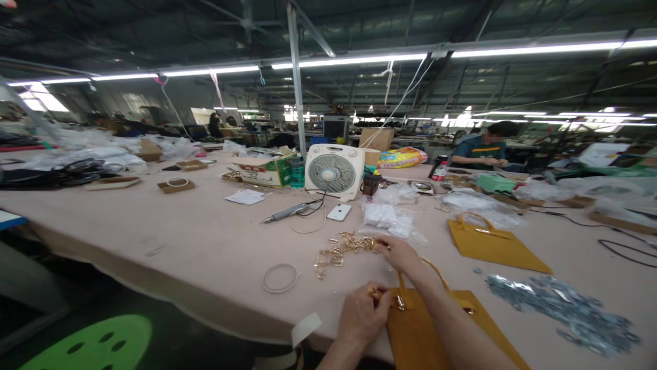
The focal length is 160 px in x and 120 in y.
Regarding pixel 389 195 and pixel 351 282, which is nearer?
pixel 351 282

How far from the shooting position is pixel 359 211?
0.752 metres

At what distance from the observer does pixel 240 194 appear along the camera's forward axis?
2.911ft

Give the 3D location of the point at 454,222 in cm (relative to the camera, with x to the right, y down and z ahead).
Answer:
(51.4, 21.7, 67.5)

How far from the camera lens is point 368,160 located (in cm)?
124.5

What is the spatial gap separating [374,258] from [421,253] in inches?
5.85

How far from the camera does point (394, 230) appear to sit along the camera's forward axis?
1.962 ft

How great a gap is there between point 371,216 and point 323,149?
0.476 metres

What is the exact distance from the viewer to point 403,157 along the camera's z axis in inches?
63.35

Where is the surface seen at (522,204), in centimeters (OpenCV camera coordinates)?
(103.9, 14.5, 87.5)

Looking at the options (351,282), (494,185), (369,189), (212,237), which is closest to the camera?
(351,282)

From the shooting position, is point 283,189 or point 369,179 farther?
point 283,189

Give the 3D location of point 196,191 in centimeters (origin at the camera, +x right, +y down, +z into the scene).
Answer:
(-77.8, 5.7, 92.2)

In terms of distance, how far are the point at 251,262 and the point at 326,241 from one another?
0.772 ft

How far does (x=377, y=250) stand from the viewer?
522 mm

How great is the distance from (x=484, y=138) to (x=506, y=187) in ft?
4.908

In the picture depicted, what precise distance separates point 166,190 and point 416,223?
4.332ft

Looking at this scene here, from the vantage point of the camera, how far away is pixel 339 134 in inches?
188.69

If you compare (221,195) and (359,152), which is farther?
(221,195)

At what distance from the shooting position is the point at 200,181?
1058 mm

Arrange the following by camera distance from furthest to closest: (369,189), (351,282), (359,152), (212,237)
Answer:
1. (369,189)
2. (359,152)
3. (212,237)
4. (351,282)

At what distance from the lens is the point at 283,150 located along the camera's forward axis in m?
0.905

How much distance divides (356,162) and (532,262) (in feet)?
2.472
